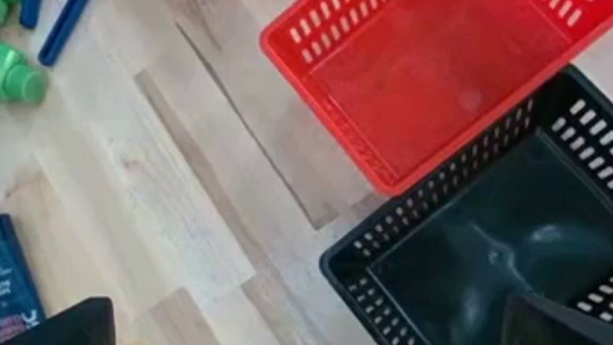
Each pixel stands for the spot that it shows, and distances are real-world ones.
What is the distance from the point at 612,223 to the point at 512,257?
0.053 meters

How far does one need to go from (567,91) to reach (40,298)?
0.336m

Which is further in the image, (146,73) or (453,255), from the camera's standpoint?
(146,73)

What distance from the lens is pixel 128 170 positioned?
1.247 feet

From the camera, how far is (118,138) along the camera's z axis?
0.385 metres

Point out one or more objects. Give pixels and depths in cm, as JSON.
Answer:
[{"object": "black basket", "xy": [532, 259], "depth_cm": 32.4}]

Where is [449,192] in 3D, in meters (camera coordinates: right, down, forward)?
(0.079, 0.012, 0.332)

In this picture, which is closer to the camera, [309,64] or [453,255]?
[453,255]

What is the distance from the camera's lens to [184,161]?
1.228ft

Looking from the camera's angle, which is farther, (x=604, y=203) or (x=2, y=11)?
(x=2, y=11)

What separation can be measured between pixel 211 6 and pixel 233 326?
0.673 ft

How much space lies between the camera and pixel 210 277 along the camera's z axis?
1.174 feet

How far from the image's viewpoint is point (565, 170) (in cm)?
33.0

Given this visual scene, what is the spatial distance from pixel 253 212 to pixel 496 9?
18.3 cm

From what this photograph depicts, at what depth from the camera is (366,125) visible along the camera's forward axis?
1.166 feet

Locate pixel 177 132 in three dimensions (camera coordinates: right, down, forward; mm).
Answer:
(-83, -25, 378)

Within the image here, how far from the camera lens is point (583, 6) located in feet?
1.048

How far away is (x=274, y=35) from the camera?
31.7cm
